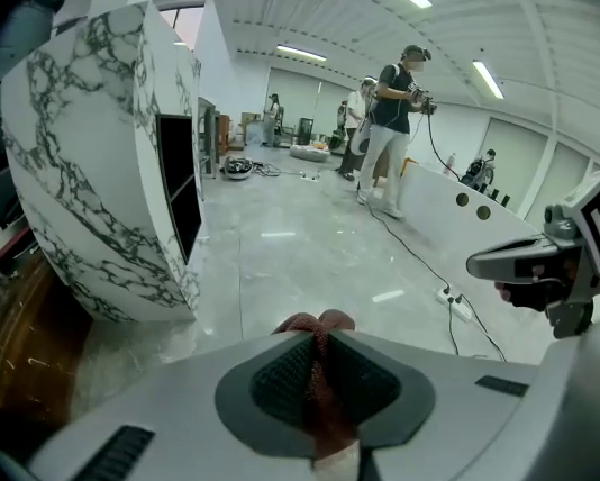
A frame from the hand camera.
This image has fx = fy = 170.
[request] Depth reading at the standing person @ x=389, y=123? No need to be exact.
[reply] 4 ft.
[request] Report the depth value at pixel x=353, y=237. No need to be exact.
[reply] 4 ft.
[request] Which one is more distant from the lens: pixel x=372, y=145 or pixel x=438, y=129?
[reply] Pixel x=438, y=129.
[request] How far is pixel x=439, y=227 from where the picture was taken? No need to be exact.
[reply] 4 ft.
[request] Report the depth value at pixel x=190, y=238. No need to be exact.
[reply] 2 ft.
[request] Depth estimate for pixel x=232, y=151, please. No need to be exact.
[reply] 12 ft.
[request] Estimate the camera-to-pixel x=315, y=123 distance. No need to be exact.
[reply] 17 ft.
